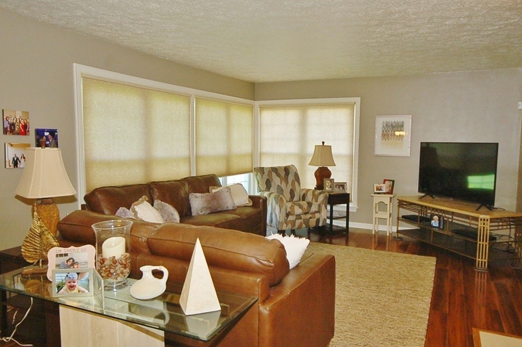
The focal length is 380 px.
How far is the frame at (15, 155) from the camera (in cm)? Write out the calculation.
Endpoints: (4, 147), (30, 147)
Real size ≈ 22.1 cm
Size in pixels = 30 - 4 = 26 px
Depth = focal length × real size / size in pixels = 380 × 22.1 / 26 = 323.0 cm
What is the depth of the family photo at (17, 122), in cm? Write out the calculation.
Endpoints: (2, 122), (29, 122)
Real size ≈ 22.5 cm
Size in pixels = 29 - 2 = 27 px
Depth = focal length × real size / size in pixels = 380 × 22.5 / 27 = 316.7 cm
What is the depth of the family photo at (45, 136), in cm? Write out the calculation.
Endpoints: (34, 137), (58, 137)
Real size ≈ 21.0 cm
Size in pixels = 58 - 34 = 24 px
Depth = focal length × real size / size in pixels = 380 × 21.0 / 24 = 332.5 cm
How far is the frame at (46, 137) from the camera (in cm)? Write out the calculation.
Endpoints: (34, 138), (58, 138)
Real size ≈ 21.0 cm
Size in pixels = 58 - 34 = 24 px
Depth = focal length × real size / size in pixels = 380 × 21.0 / 24 = 332.5 cm
